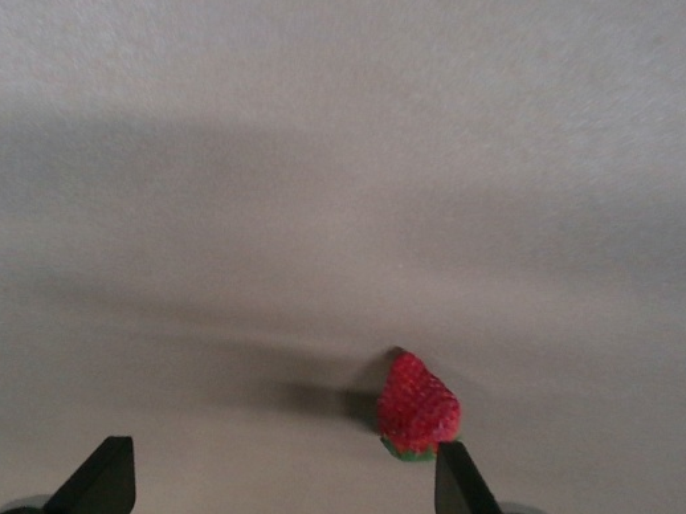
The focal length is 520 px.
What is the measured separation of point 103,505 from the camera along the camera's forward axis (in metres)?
0.124

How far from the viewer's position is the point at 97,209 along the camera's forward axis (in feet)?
0.608

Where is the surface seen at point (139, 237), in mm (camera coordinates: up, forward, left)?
(7, 188, 76)

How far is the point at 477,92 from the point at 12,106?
0.528ft

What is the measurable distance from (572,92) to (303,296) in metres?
0.114

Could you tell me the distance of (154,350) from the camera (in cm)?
19.9

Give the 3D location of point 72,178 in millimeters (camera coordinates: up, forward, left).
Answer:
(29, 183, 99)

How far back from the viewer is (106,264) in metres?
0.191

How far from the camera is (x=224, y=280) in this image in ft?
0.626

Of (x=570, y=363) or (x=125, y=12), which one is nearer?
(x=125, y=12)

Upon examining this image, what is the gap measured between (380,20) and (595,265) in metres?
0.113

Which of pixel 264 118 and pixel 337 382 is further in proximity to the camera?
pixel 337 382

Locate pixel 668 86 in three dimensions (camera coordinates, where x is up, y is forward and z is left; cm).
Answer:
(5.5, 17.1, -10.5)

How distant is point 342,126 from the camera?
0.176m

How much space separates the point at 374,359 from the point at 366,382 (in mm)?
10

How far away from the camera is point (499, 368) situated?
197 millimetres

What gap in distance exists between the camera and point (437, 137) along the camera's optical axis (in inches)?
6.95

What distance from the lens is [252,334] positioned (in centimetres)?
19.6

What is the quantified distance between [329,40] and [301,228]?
0.063 m

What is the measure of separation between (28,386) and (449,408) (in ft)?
0.559
